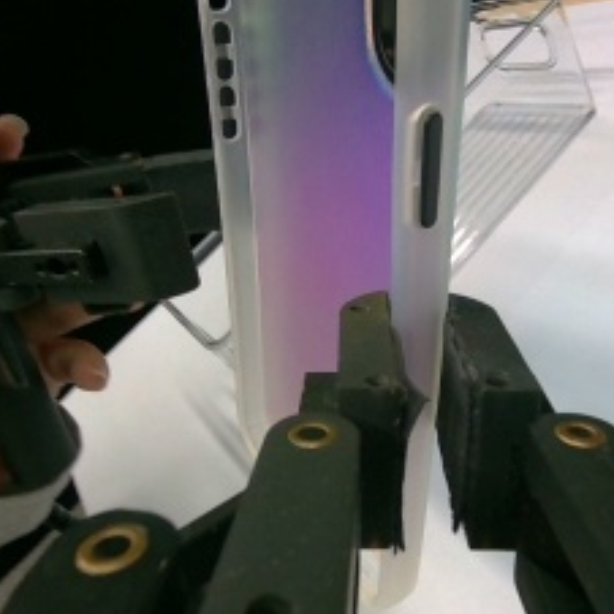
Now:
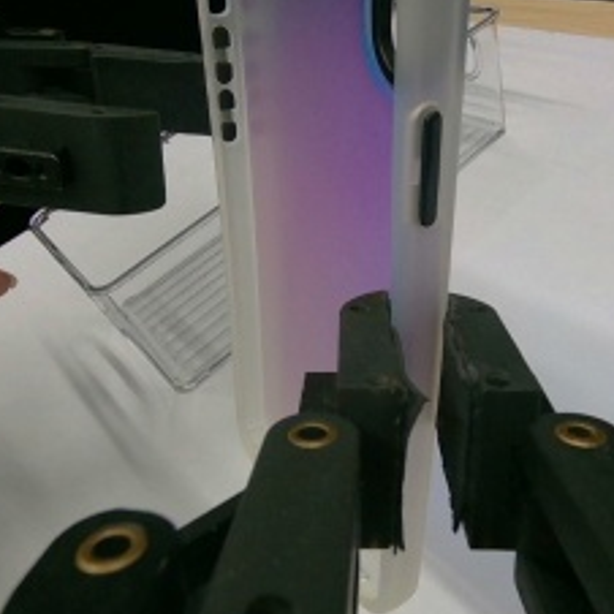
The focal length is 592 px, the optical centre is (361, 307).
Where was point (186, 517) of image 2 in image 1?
hidden
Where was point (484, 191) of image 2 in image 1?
[583, 178]
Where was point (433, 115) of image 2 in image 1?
moved
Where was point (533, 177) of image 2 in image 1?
out of view
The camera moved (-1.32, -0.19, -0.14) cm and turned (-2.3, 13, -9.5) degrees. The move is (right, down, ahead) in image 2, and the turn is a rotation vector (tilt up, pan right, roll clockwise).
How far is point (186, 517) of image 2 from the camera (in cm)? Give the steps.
Match in image 1: hidden, so can't triangulate
Estimated depth ~ 23.9 cm
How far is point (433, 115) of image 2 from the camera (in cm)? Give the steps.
Match in image 1: it moved, so can't triangulate
Estimated depth ~ 7.2 cm
